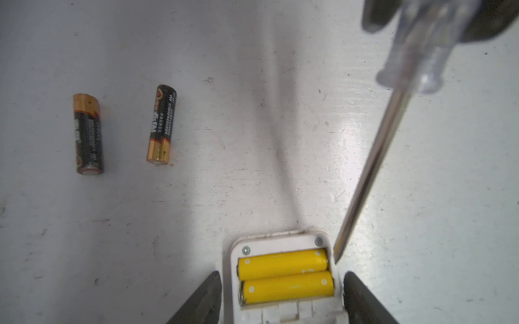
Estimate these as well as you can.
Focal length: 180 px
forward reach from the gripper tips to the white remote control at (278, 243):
0.9 centimeters
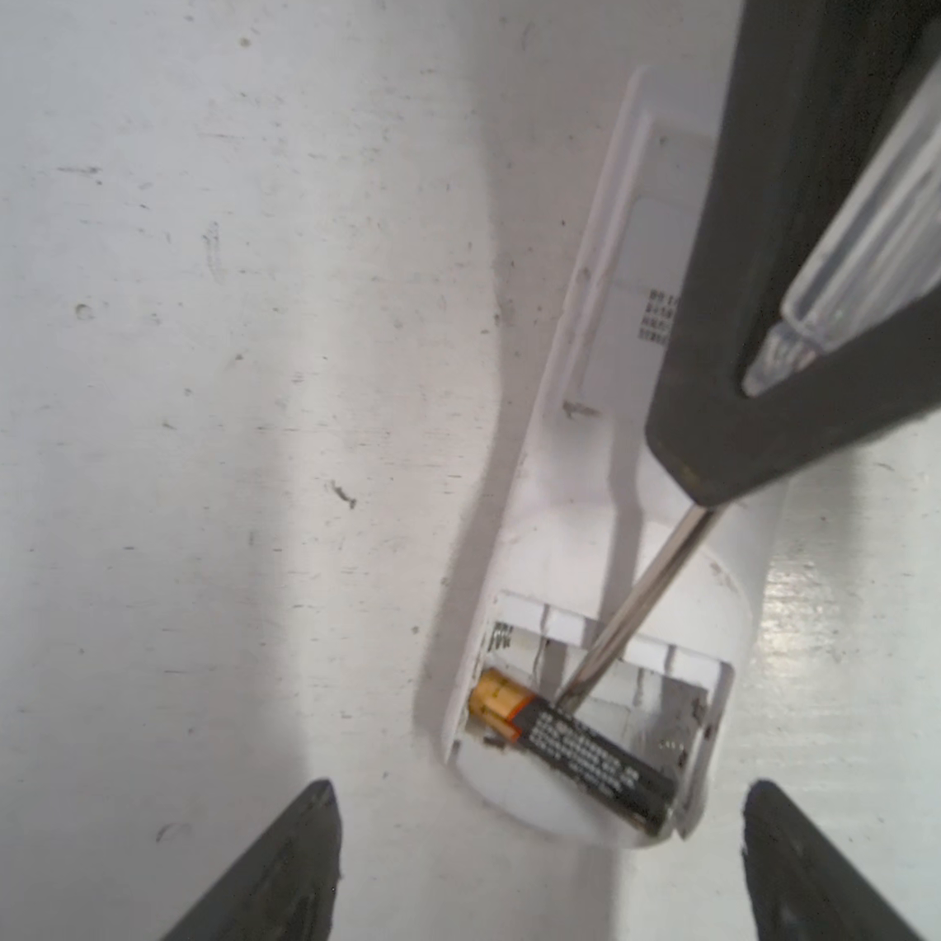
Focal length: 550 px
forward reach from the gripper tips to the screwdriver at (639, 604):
2.0 centimeters
